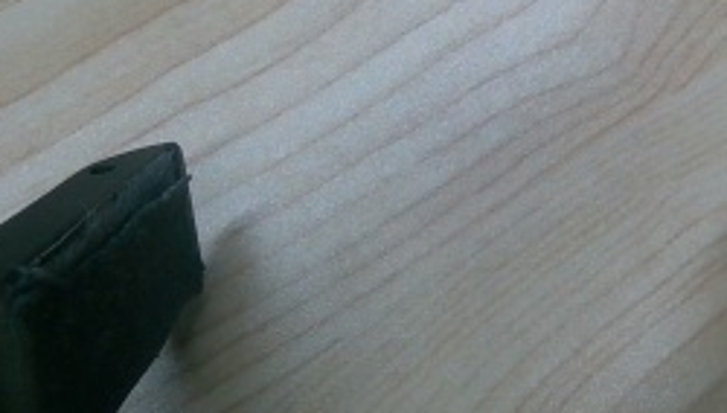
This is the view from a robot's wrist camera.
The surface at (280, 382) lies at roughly 0.095 m from the camera.
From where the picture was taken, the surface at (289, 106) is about 0.111 m away.
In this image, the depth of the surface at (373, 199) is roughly 0.103 m.
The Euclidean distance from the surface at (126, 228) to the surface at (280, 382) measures 0.034 m.
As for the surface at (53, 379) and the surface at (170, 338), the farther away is the surface at (170, 338).
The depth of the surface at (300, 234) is 0.102 m.
